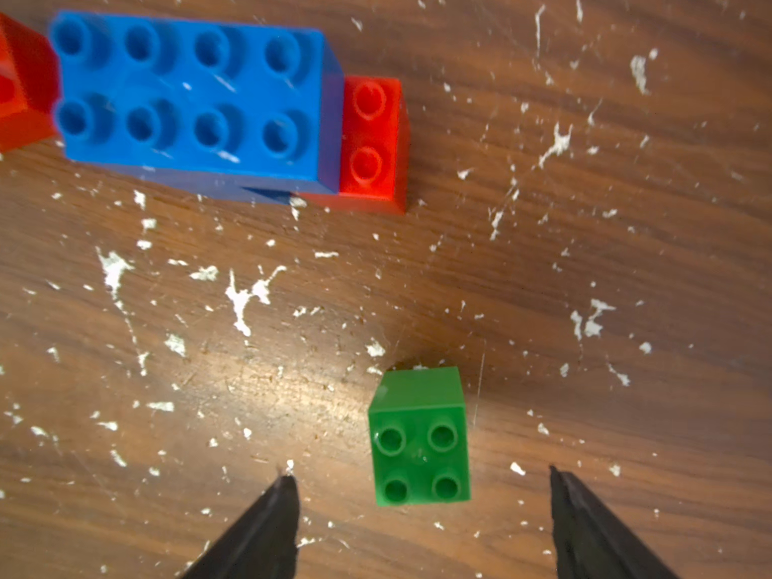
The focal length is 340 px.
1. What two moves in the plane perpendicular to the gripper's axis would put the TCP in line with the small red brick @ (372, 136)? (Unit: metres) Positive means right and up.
-0.013, 0.085
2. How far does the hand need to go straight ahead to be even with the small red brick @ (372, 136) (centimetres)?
4.5
